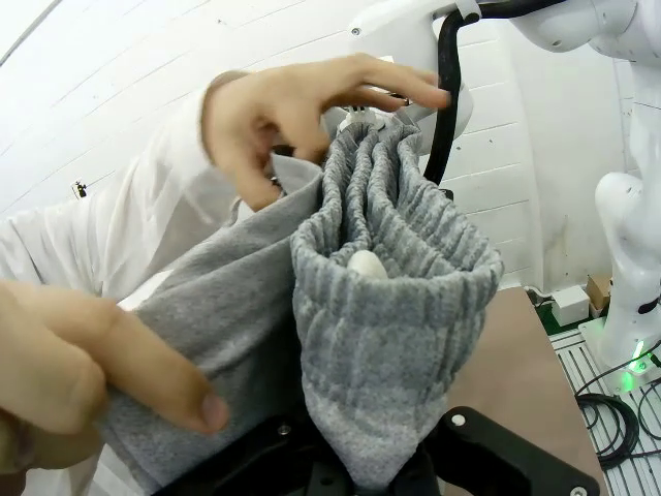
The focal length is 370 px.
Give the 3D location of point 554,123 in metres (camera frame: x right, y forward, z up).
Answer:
(1.043, 1.435, 0.598)

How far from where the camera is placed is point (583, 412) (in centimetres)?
55.8

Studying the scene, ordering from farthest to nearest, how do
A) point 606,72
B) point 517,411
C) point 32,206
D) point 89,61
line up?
point 32,206 > point 89,61 > point 606,72 > point 517,411

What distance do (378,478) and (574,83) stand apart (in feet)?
6.140

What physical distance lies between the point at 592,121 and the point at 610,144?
16.4 cm

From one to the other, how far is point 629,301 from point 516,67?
1.252 meters

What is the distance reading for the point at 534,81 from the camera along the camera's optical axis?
4.504ft

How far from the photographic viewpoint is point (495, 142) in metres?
1.538

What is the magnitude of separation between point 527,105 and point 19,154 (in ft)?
9.870

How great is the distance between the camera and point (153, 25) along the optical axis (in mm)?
1452

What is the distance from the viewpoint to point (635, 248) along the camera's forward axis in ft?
1.675

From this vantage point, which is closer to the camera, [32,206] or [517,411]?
[517,411]

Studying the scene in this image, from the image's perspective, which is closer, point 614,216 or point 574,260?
point 614,216

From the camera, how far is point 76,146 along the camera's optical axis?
1.770 m

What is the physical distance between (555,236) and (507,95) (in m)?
0.747

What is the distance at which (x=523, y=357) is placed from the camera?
60.0 cm

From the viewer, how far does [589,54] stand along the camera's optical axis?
124.1cm

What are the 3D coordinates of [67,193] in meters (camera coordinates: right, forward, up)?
(-1.632, 1.917, 0.369)

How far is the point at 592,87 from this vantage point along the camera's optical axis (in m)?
1.311

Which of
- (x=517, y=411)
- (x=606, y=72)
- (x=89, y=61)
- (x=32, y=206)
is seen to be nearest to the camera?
(x=517, y=411)

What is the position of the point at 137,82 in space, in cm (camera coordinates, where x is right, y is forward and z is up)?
(-97.0, 159.0, 86.8)

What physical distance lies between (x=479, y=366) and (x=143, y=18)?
1993 mm

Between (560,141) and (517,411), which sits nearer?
(517,411)
